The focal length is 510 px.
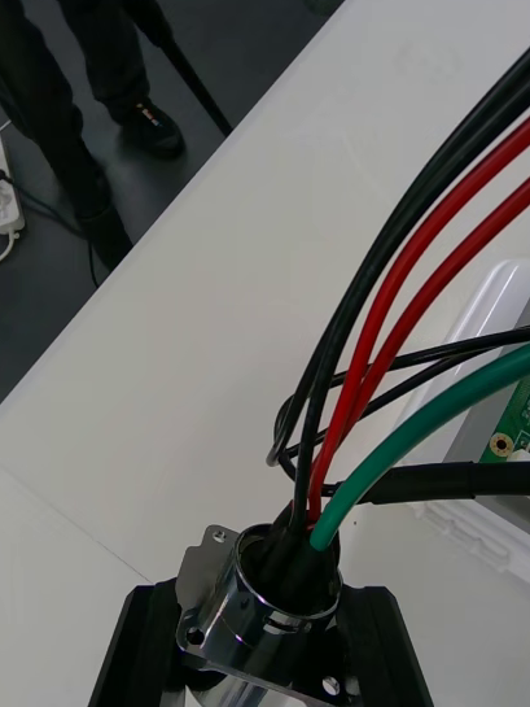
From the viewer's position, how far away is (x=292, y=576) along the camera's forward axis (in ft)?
0.313

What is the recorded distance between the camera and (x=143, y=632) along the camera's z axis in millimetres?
88

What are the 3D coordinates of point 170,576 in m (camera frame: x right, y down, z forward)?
(-0.062, 0.146, 0.327)

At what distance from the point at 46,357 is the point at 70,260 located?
0.879 metres

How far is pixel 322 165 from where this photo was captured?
0.442 m

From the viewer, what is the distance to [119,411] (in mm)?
372

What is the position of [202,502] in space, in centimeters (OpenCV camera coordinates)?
(-4.2, 10.2, 34.4)

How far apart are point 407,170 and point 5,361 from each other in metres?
0.981

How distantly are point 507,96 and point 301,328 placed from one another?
0.328 meters

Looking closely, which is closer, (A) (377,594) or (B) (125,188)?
(A) (377,594)

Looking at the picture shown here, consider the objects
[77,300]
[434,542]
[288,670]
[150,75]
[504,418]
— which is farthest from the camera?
[150,75]

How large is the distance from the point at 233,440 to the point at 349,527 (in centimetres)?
9.8

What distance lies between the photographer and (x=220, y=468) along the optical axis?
35.2 centimetres

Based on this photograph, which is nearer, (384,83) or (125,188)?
(384,83)

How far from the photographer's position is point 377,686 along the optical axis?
77 mm

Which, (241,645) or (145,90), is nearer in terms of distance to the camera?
(241,645)

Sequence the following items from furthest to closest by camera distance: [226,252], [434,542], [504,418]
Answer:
[226,252]
[434,542]
[504,418]

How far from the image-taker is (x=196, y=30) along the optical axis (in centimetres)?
140.8

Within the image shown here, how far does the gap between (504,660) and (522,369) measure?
1.032 feet

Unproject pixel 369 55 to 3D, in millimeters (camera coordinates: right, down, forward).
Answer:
(99, -282, 486)

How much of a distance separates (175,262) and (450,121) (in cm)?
27.2

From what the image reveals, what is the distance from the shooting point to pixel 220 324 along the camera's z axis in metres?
0.392

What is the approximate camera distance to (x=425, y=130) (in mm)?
448
